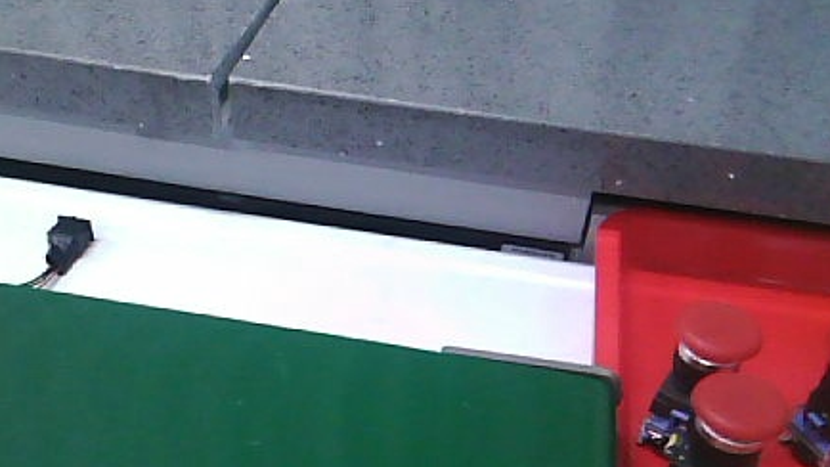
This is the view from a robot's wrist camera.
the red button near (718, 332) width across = 3 cm.
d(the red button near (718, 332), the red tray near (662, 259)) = 16 cm.
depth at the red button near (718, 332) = 42 cm.
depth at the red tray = 57 cm.
